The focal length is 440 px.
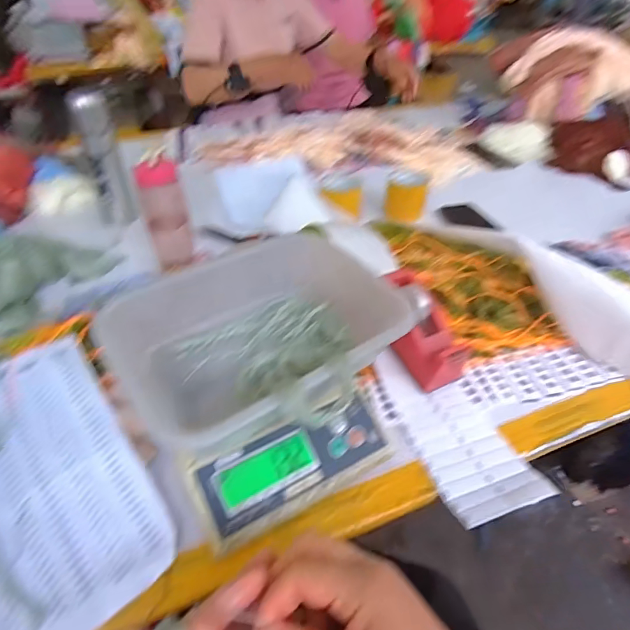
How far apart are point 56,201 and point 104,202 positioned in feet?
0.481

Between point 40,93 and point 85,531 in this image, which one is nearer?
point 85,531

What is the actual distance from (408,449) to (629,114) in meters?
1.181

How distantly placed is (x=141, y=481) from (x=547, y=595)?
38.11 inches

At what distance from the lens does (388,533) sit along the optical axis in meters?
0.990

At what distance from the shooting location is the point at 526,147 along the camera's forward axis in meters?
1.132

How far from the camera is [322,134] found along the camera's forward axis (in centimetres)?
116.6

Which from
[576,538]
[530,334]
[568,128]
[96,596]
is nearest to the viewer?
[96,596]

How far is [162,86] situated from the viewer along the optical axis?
211.2 cm

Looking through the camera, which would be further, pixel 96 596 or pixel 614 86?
pixel 614 86

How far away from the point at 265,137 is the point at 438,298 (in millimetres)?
790

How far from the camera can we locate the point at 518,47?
123.2cm

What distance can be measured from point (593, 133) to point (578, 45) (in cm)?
22.3

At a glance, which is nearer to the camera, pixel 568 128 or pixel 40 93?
pixel 568 128

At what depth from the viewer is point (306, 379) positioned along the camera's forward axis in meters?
0.374

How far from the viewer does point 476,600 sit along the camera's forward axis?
96.1cm

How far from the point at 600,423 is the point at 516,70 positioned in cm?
105.0

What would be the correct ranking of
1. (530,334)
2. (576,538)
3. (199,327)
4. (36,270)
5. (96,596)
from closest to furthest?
1. (96,596)
2. (199,327)
3. (530,334)
4. (36,270)
5. (576,538)

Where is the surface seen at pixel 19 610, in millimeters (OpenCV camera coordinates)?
(-241, 241, 358)

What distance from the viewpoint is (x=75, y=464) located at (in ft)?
1.425

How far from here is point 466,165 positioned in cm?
111.3

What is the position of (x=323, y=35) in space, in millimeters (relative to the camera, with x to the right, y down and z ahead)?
(28, -897, 1409)

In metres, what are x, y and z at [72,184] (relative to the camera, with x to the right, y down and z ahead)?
(-0.494, -0.265, 0.894)
